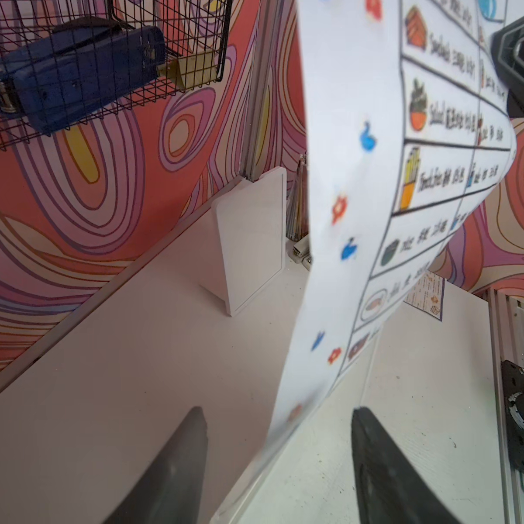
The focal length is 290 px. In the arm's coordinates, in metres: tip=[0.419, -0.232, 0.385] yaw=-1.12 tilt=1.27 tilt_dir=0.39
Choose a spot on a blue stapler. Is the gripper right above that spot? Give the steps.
Blue stapler: pixel (61, 77)
Going straight down, the gripper lands at: (274, 429)
Offset right in the picture ≈ -0.141 m
Offset up in the picture ≈ 0.169 m
Picture right, in the arm's axes = (cos(yaw), sin(yaw)) = (cos(-1.12), sin(-1.12)) = (0.436, -0.900)
Picture up, in the arm's axes = (-sin(yaw), cos(yaw)) = (0.900, 0.436)
Move = offset right × picture right + offset up × picture up = -0.141 × (0.436, -0.900) + 0.169 × (0.900, 0.436) = (0.091, 0.201) m
New position = tip + move = (0.419, -0.232) + (0.091, 0.201) = (0.510, -0.031) m
Length of the move = √(0.091² + 0.201²) = 0.221 m
Lined up (within 0.02 m)? 0.221 ≥ 0.02, so no
